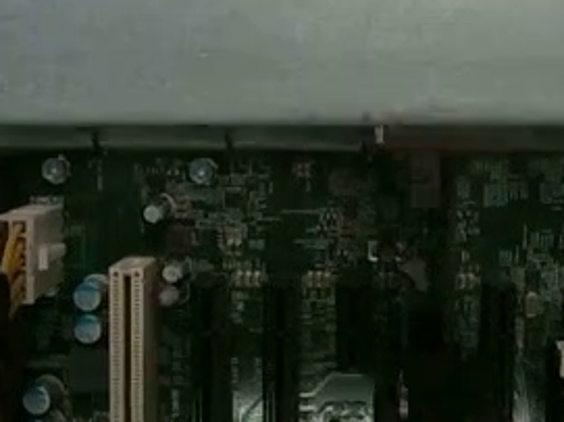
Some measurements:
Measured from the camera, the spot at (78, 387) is 0.248 m away.
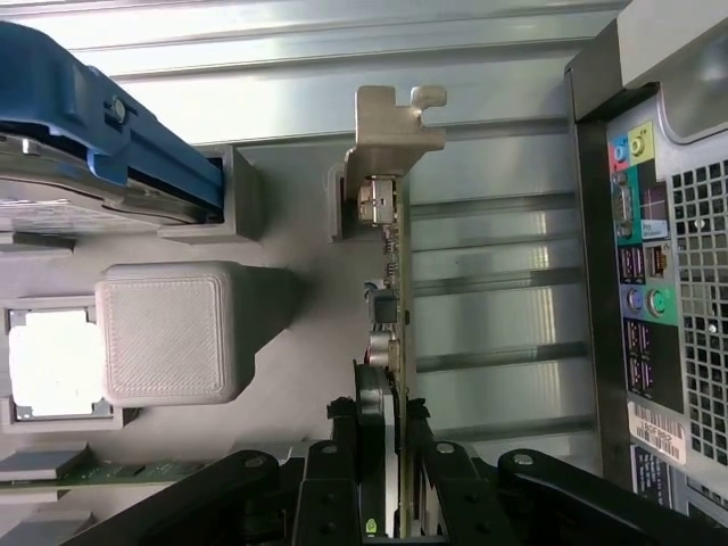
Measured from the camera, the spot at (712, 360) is 0.165 m away.
